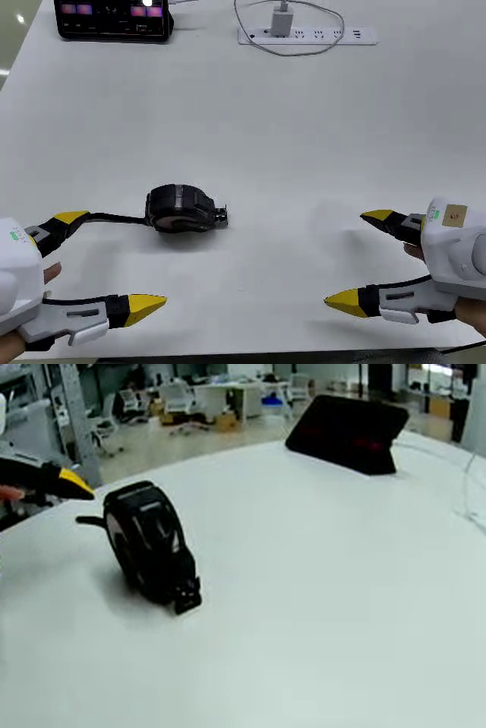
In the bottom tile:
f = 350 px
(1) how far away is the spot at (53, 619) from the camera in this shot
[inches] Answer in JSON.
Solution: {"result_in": 10}
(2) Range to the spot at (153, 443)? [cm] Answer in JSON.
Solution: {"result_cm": 384}
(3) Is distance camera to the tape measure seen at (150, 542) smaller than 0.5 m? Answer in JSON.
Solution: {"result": true}
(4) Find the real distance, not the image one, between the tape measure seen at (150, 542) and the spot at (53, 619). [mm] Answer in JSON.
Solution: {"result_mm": 112}
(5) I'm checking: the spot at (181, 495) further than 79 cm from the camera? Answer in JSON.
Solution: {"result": false}
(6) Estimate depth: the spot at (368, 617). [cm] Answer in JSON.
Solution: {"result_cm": 24}
